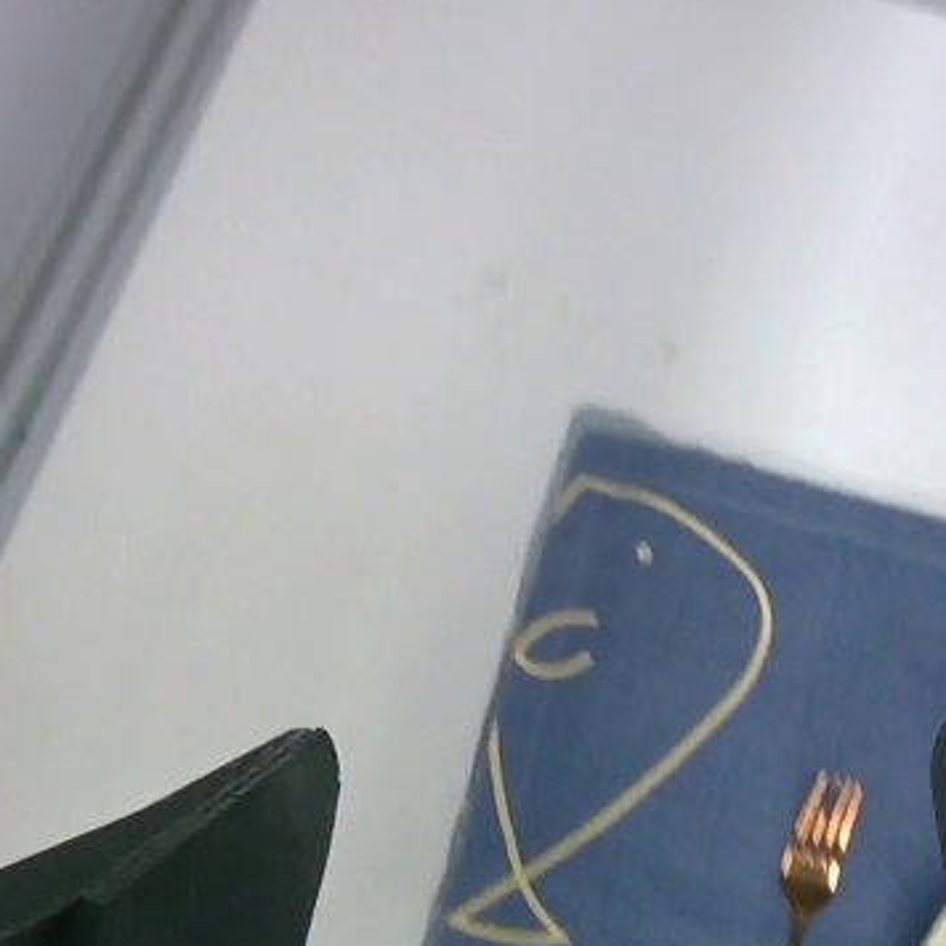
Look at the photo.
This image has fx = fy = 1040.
Moving straight along its axis, the tool tip reaches the level of the blue cloth at (737, 631) after 21.3 cm.
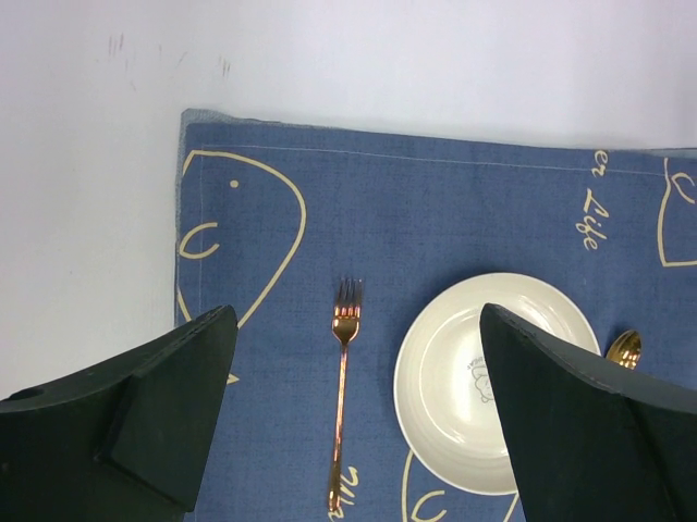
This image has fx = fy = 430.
Moving straight along its axis, the tool tip reaches the level of the fork at (346, 305) after 13.5 cm.
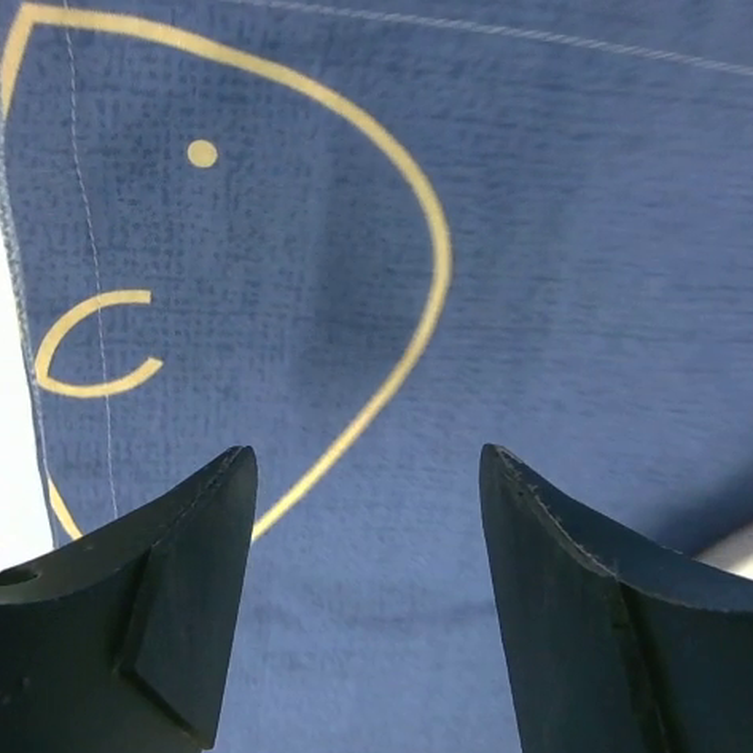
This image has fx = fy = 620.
Moving straight along its axis, the tool tip reaches the level of the blue cloth at (642, 167) after 6.0 cm.
